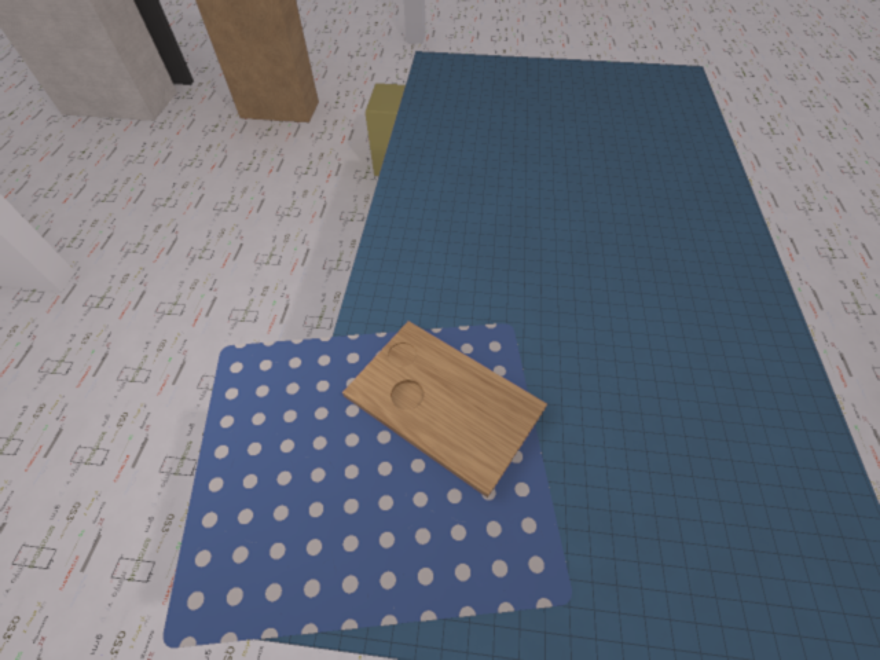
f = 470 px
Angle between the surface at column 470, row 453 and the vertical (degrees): 90
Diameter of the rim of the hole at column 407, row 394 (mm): 42
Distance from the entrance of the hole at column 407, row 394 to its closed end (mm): 8
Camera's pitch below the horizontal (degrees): 56
